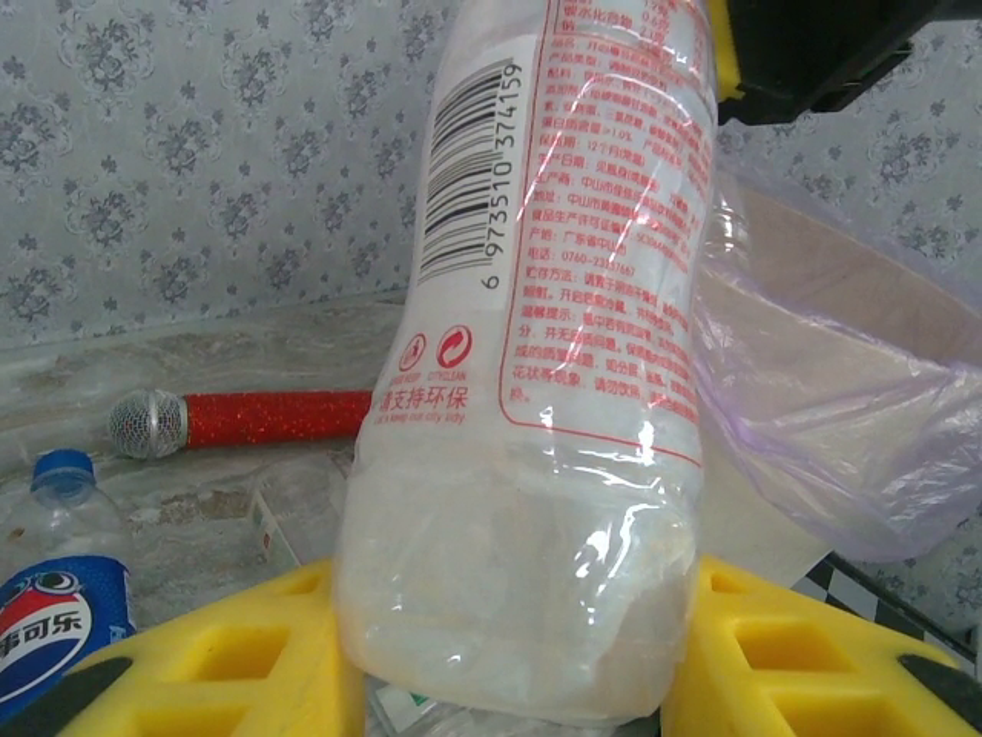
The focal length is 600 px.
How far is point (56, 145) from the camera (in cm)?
44.5
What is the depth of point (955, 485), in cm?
22.1
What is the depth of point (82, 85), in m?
0.44
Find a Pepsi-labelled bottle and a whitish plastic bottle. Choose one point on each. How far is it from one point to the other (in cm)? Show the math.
Pepsi-labelled bottle: pixel (66, 541), depth ≈ 32.4 cm
Whitish plastic bottle: pixel (519, 528), depth ≈ 6.8 cm
Difference in the image plane ≈ 24.9 cm
Depth difference = 32.4 − 6.8 = 25.6 cm
Distance = √(difference in the image plane² + depth difference²) = √(24.9² + 25.6²) = 35.7 cm
